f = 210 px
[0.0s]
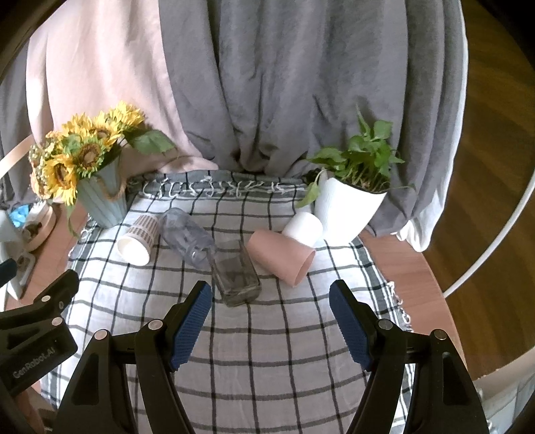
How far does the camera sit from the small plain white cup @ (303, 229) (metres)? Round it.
0.38 m.
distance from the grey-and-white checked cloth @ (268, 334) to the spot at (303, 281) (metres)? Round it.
0.12 m.
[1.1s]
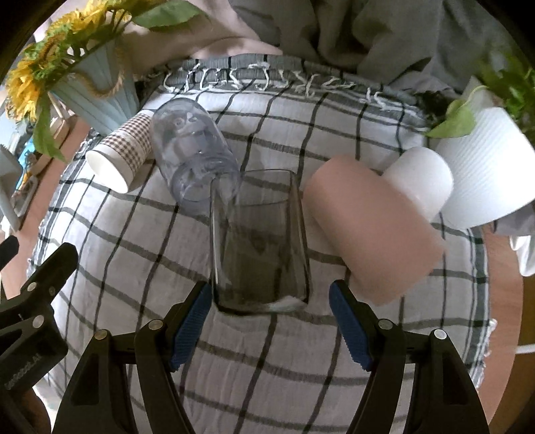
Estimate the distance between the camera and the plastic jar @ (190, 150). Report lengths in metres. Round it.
0.14 m.
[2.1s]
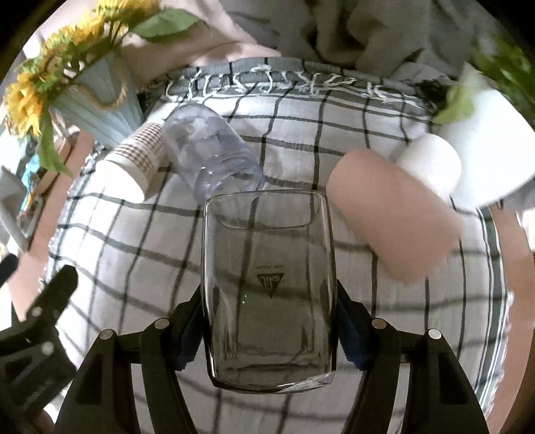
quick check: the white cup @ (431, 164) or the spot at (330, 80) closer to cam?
The white cup @ (431, 164).
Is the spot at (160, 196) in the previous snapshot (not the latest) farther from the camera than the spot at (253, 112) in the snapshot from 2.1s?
No.
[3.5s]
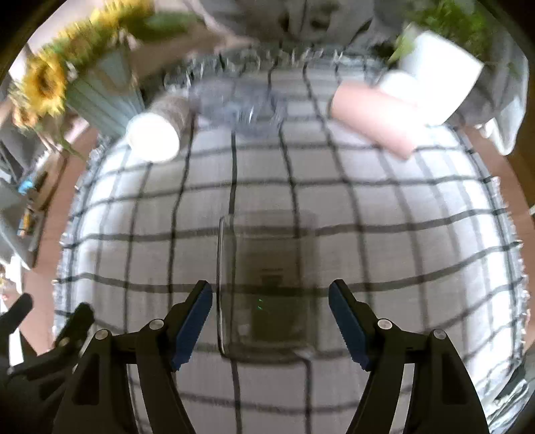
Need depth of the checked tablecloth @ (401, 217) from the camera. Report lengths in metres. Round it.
0.17 m.
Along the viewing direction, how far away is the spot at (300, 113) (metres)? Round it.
0.24 m.
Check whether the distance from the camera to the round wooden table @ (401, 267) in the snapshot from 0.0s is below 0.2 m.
No.
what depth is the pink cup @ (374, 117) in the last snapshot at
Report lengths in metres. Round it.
0.17 m.
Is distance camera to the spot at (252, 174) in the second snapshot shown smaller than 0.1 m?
No.
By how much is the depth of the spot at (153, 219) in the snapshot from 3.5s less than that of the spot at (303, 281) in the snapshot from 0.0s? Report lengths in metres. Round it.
0.16 m.
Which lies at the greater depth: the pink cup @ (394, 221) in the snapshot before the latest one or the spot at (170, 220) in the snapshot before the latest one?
The spot at (170, 220) in the snapshot before the latest one.
